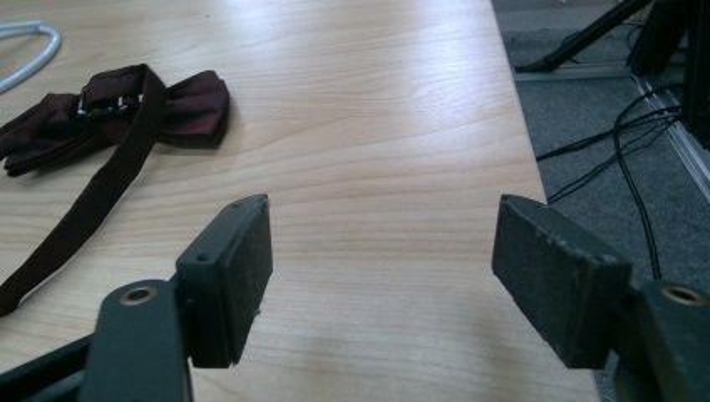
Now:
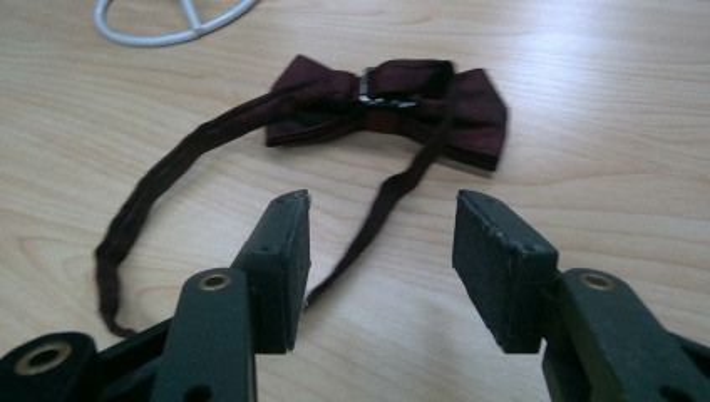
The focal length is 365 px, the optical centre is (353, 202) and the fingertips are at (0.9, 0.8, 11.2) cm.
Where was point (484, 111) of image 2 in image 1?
[205, 102]
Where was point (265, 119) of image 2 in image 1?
[5, 151]
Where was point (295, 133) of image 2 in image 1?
[32, 157]
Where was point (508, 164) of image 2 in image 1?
[229, 140]
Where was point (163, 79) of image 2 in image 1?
out of view
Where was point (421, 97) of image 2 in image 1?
[130, 100]
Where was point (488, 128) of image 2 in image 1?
[208, 114]
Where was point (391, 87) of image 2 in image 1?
[98, 96]
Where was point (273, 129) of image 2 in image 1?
[12, 158]
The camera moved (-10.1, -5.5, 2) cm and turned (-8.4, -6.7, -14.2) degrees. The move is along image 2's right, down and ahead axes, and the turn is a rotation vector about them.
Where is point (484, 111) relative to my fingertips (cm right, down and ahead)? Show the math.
Match in image 1: (205, 102)
Lens distortion: small
Corrected for the turn = (205, 102) rotated by (8.4, 6.7, 14.2) degrees = (281, 17)
Parallax in x = 281 - 484 = -203 px
Pixels from centre = 281 - 353 = -72 px
Depth = (focal length * move right - pixels from centre * move ahead) / parallax = (365 * (-10.1) - (-72) * 2) / (-203) = (-3686.5 - (-144)) / (-203) = -3542.5 / (-203) = 17.5 cm
Right of the camera = (x - centre x) * depth / focal length = (484 - 353) * 17.5 / 365 = 6.3 cm
Down from the camera = (y - centre y) * depth / focal length = (111 - 202) * 17.5 / 365 = -4.4 cm
From the fingertips = (right, down, depth) - fingertips = (6.3, -4.4, 17.5) - (0.9, 0.8, 11.2) = (5.4, -5.2, 6.3) cm
Between the fingers? no
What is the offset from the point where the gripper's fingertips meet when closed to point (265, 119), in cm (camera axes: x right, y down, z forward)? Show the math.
Match in image 1: (5, 151)
Lens distortion: small
Corrected for the turn = (5, 151) rotated by (8.4, 6.7, 14.2) degrees = (92, 27)
Parallax in x = 92 - 265 = -173 px
Pixels from centre = 92 - 353 = -261 px
Depth = (focal length * move right - pixels from centre * move ahead) / parallax = (365 * (-10.1) - (-261) * 2) / (-173) = (-3686.5 - (-522)) / (-173) = -3164.5 / (-173) = 18.3 cm
Right of the camera = (x - centre x) * depth / focal length = (265 - 353) * 18.3 / 365 = -4.4 cm
Down from the camera = (y - centre y) * depth / focal length = (119 - 202) * 18.3 / 365 = -4.2 cm
From the fingertips = (right, down, depth) - fingertips = (-4.4, -4.2, 18.3) - (0.9, 0.8, 11.2) = (-5.3, -5.0, 7.1) cm
Between the fingers? no
